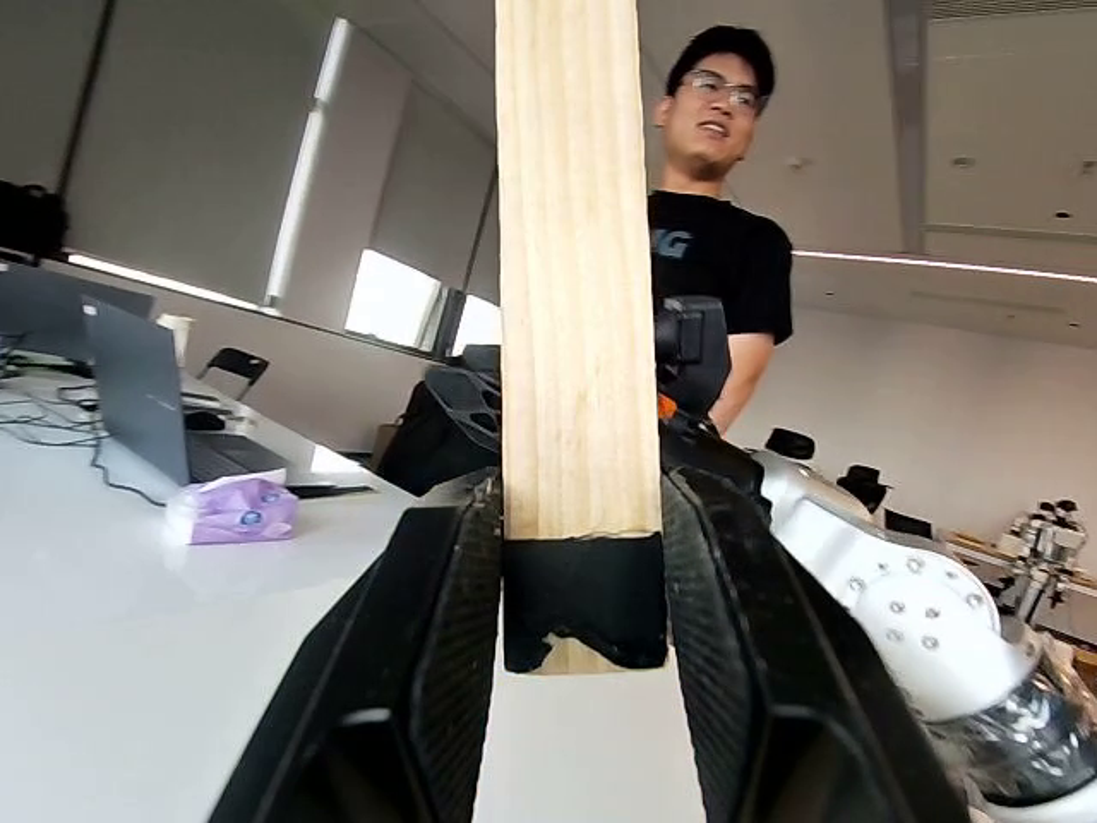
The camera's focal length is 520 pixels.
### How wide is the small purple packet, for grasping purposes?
3.2 inches

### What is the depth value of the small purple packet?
25.7 inches

